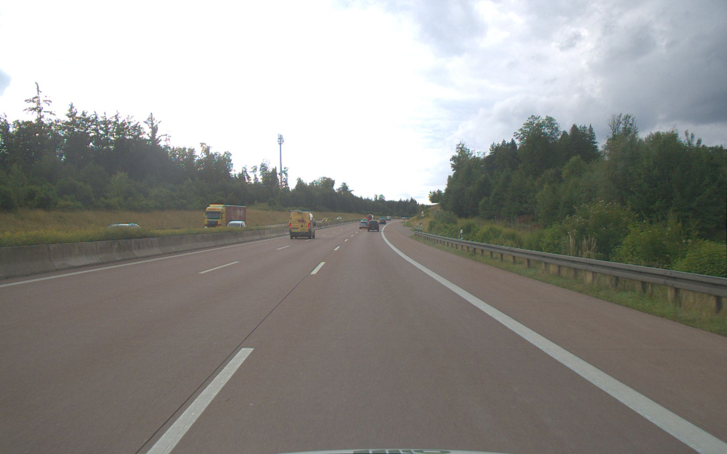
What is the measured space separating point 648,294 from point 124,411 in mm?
10813

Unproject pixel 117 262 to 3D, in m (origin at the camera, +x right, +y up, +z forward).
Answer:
(-9.89, -1.46, 23.99)

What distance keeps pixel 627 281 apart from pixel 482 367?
338 inches

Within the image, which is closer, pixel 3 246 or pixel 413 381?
pixel 413 381

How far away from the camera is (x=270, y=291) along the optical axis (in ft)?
45.8

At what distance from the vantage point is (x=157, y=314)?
409 inches

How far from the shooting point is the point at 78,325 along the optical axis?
30.3 ft

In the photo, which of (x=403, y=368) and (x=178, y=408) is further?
(x=403, y=368)

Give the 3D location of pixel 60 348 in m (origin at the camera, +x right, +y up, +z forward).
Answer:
(-3.81, -1.47, 7.56)

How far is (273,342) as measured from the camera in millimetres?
7914

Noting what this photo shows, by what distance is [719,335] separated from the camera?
881 cm

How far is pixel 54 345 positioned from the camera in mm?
7579

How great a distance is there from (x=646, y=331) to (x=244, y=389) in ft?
20.6

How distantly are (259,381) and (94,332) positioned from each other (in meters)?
3.74

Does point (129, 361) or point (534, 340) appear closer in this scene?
point (129, 361)

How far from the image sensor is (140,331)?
28.5ft

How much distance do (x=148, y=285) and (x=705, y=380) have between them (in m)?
12.7

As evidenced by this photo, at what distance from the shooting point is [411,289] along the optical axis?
1466 cm

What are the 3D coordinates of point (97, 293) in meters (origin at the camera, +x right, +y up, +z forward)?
(-5.91, -1.46, 13.31)

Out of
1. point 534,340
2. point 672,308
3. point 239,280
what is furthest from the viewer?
point 239,280

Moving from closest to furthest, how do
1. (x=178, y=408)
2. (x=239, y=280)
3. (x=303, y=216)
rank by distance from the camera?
1. (x=178, y=408)
2. (x=239, y=280)
3. (x=303, y=216)

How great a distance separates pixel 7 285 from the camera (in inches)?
588

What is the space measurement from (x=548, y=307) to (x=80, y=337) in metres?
8.03
